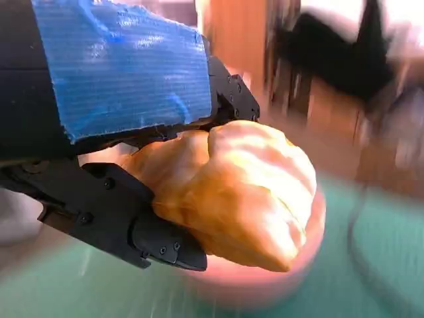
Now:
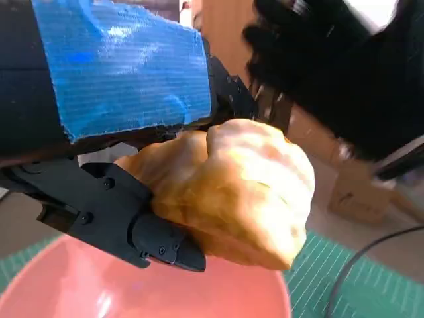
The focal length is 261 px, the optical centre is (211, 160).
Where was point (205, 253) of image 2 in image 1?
on the gripper
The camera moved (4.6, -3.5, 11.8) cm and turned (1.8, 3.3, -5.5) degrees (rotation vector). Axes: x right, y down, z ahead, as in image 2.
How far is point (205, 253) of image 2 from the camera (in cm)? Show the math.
In image 1: it moves with the camera, so can't triangulate
Depth by eye ≈ 11.6 cm
